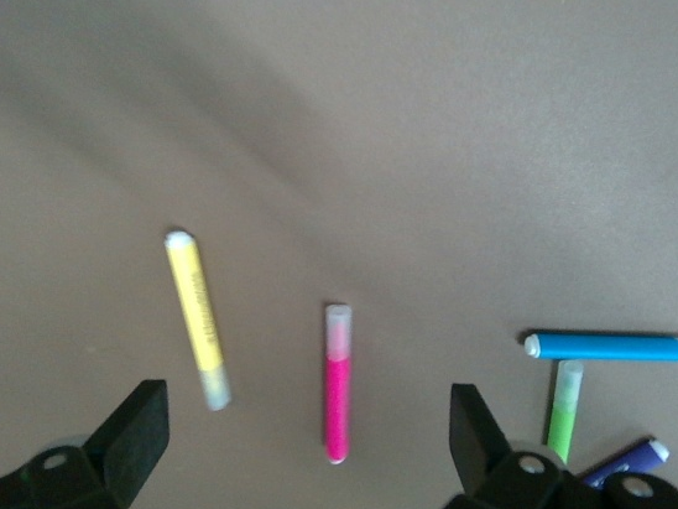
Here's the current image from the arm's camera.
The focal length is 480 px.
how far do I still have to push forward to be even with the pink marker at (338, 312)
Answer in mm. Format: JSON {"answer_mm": 139}
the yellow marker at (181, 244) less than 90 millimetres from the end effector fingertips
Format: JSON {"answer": false}
